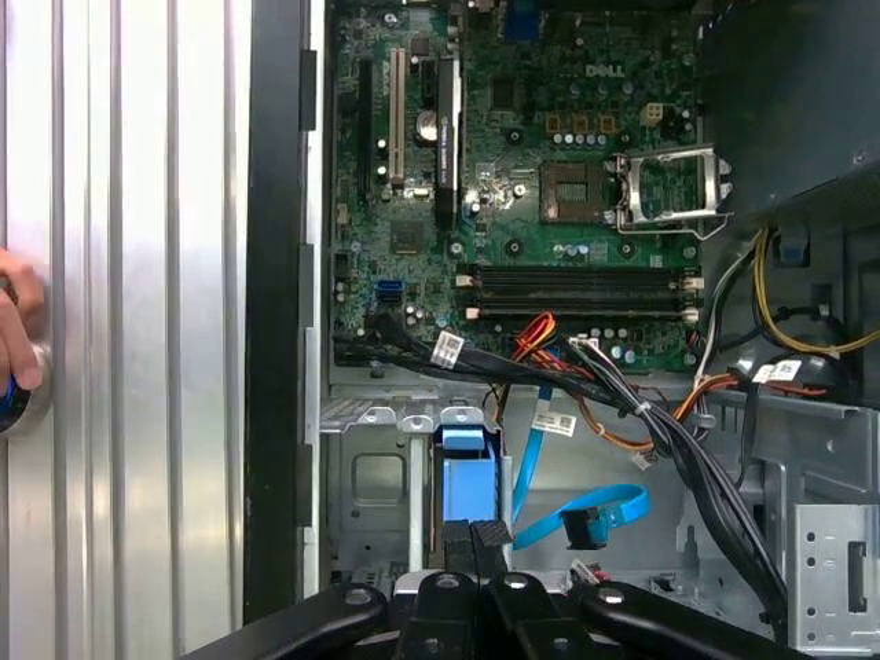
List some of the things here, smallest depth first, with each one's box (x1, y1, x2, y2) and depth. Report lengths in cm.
1. blue drive bracket: [440, 426, 500, 521]; 22.4 cm
2. black cable bundle: [360, 315, 786, 644]; 25.6 cm
3. yellow cable: [754, 228, 880, 355]; 34.5 cm
4. metal CPU socket bracket: [606, 144, 733, 241]; 36.0 cm
5. green motherboard: [331, 1, 700, 373]; 36.3 cm

